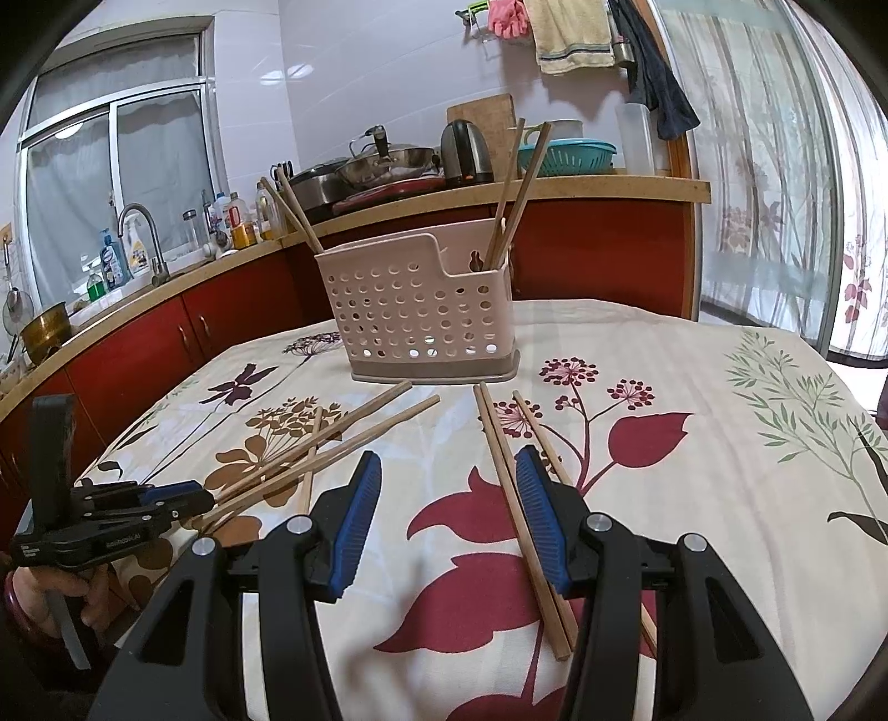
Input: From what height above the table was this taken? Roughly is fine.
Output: 168 millimeters
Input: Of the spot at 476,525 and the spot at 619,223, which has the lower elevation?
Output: the spot at 476,525
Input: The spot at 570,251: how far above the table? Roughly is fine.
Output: 54 millimeters
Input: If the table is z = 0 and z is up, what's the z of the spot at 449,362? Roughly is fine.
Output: 22 millimeters
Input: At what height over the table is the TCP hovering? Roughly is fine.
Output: 75 millimeters
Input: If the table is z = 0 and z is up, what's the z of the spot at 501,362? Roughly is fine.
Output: 18 millimeters
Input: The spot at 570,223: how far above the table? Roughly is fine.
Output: 106 millimeters
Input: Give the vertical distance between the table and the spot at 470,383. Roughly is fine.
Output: 0 millimeters
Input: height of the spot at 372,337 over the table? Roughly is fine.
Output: 51 millimeters
